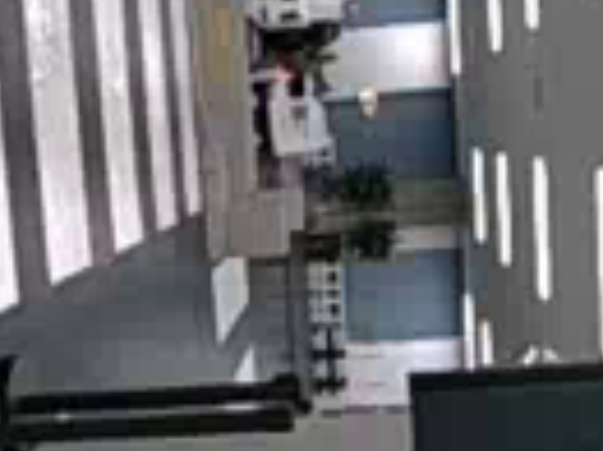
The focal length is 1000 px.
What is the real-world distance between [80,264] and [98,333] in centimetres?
34.8

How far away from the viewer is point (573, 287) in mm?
7463

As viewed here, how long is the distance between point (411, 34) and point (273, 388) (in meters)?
9.727

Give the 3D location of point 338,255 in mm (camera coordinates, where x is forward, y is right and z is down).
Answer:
(12541, 430, 384)

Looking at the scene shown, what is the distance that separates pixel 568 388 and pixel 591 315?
532.0cm

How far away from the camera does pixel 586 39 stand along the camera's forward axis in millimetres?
6961

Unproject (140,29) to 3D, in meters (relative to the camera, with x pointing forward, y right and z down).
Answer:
(5.202, -0.851, -1.022)

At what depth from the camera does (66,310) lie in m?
3.631

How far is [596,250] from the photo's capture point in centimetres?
687.9

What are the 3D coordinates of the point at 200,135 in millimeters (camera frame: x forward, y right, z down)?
(7010, -725, -627)

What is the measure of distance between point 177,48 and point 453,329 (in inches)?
277.27

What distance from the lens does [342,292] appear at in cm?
1241.7

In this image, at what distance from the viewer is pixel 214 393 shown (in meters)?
2.762

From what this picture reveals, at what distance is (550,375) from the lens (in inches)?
72.81

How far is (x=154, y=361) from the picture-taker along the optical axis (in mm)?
5026

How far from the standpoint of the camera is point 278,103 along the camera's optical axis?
31.556ft
